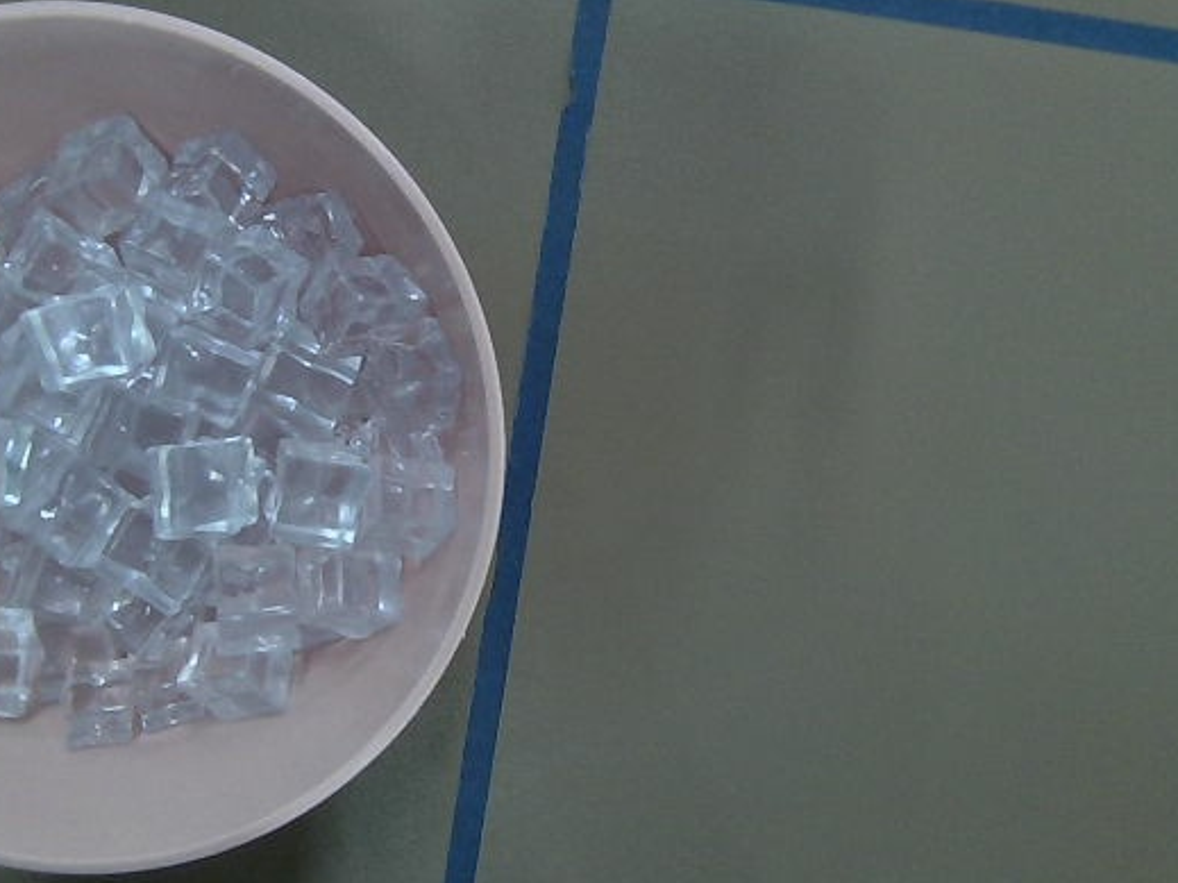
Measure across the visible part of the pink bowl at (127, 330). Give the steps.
Real size ~ 19.8 cm
Endpoints: (127, 10), (127, 870)
Apparent size = 870 - 10 = 860 px
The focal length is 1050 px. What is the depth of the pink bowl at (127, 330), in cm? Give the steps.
Depth = focal length * real size / apparent size = 1050 * 19.8 / 860 = 24.2 cm
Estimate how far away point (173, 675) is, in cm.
29.7
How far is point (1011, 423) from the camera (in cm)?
33.3
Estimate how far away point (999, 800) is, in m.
0.342
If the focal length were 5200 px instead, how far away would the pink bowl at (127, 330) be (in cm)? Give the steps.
Depth = focal length * real size / apparent size = 5200 * 19.8 / 860 = 119.7 cm
